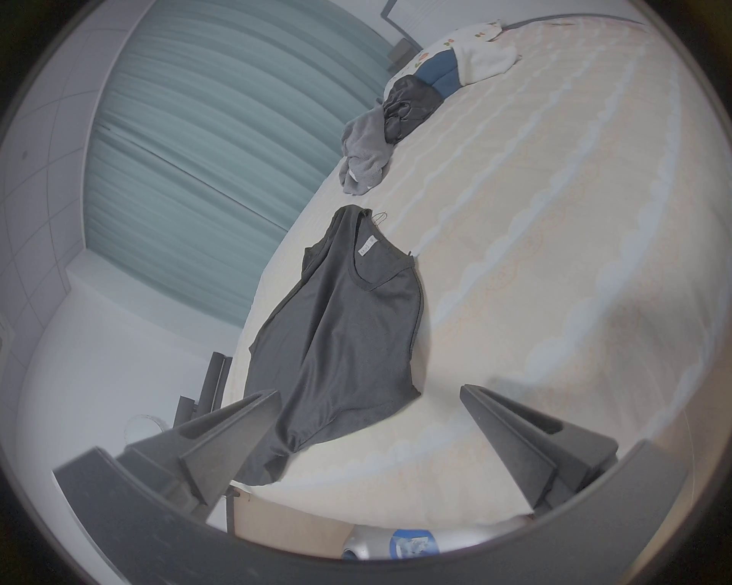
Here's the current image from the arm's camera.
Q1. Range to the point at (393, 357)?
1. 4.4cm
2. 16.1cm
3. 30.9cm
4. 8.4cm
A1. 2. 16.1cm

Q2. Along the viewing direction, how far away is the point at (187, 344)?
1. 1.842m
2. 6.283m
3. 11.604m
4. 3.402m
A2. 1. 1.842m

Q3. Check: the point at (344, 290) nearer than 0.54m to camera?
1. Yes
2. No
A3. 1. Yes

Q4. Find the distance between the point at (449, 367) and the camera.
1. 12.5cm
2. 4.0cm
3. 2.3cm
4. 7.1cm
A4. 1. 12.5cm

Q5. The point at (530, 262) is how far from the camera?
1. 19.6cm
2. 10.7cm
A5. 2. 10.7cm

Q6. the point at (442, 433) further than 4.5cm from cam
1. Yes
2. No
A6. 1. Yes

